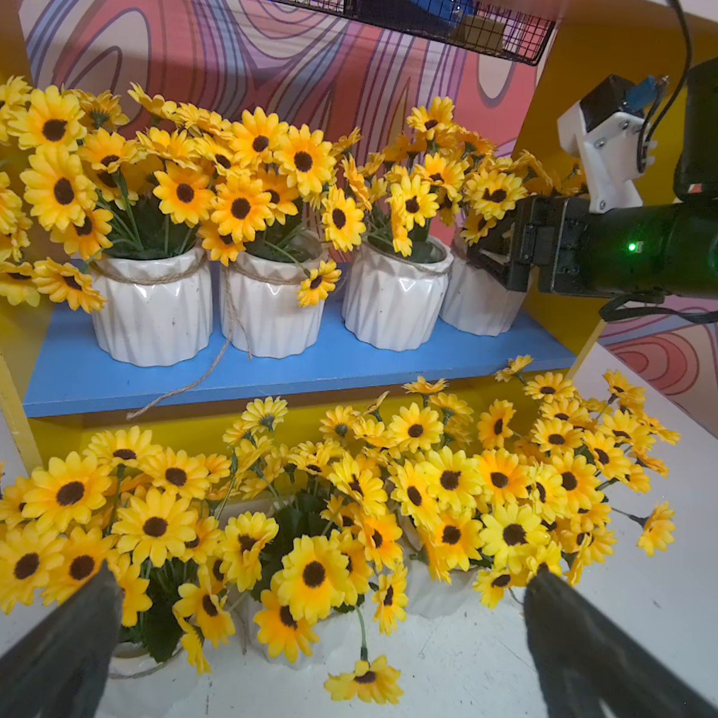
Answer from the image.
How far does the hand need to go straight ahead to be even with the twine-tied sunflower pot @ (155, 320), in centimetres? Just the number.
20.8
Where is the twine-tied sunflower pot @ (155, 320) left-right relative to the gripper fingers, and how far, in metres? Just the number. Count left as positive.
0.115
